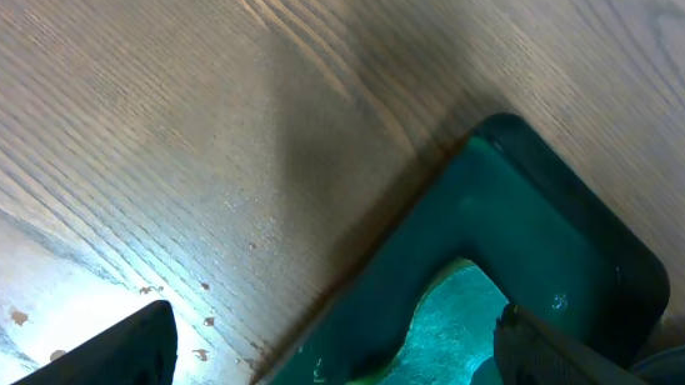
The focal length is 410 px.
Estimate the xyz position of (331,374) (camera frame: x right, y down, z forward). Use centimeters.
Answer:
(-0.7, 11.6, 26.1)

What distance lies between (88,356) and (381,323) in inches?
8.88

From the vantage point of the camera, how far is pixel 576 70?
328 mm

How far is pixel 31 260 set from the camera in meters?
0.229

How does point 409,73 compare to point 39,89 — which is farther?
point 409,73

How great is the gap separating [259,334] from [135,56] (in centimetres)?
19.1

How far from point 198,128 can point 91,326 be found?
0.133 metres

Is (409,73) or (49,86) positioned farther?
(409,73)

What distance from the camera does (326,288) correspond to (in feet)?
0.885

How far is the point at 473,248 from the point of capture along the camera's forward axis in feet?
0.963

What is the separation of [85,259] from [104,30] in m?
0.140

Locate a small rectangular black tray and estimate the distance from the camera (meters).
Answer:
(559, 243), 0.309 meters

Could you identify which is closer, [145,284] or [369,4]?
[145,284]

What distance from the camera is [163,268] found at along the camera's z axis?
246mm

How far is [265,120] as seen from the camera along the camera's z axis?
0.872 feet

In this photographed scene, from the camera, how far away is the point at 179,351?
0.246 m

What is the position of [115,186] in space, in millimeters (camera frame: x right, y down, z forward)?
(-137, -3, 242)

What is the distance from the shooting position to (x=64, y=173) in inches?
9.27
